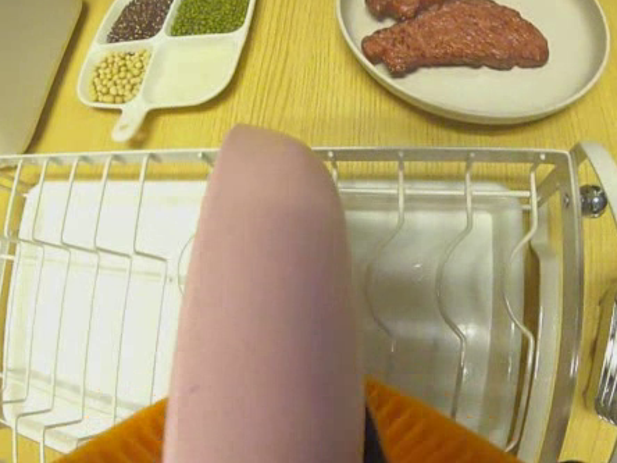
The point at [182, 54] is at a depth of 34.2 centimeters.
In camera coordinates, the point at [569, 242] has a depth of 18.9 centimeters.
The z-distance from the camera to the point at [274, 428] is 7.3 centimeters.
